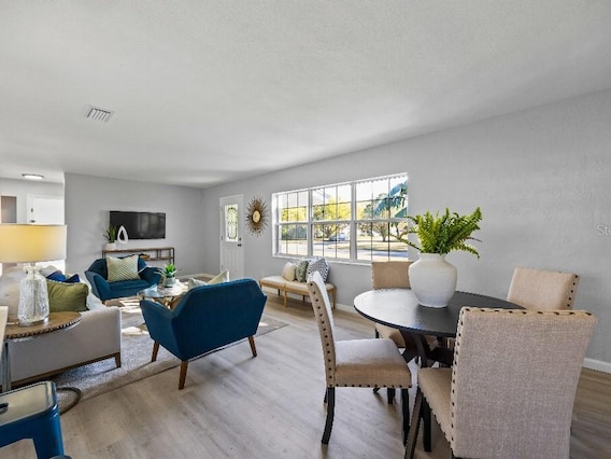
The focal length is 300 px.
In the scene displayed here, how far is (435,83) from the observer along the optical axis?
2343 mm

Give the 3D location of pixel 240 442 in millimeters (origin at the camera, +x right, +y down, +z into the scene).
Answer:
(-373, 1230, 1765)

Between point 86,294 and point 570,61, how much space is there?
13.4ft

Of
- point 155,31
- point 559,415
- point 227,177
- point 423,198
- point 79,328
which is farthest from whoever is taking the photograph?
point 227,177

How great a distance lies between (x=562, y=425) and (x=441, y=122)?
283 centimetres

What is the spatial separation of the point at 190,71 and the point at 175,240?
5.92 meters

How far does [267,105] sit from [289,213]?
293 cm

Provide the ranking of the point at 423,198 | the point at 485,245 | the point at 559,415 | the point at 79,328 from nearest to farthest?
the point at 559,415, the point at 79,328, the point at 485,245, the point at 423,198

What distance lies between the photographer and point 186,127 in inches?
134

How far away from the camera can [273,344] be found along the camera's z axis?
3.21m

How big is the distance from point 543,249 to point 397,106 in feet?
6.22

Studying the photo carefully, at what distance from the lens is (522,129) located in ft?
9.33

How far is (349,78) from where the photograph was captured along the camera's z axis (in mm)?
2276

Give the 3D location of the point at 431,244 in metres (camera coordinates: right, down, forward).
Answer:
(0.84, 0.10, 1.97)

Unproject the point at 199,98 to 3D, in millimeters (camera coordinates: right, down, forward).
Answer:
(-915, -1135, 2661)

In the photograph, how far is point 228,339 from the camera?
2677mm

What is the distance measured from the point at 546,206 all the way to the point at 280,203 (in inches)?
162

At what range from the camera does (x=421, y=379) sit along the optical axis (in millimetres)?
1557

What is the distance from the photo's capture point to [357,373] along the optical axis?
1.69 m

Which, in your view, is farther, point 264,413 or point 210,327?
point 210,327

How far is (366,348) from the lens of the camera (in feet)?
6.21

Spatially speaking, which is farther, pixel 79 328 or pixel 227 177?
pixel 227 177

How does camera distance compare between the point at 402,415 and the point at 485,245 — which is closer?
the point at 402,415
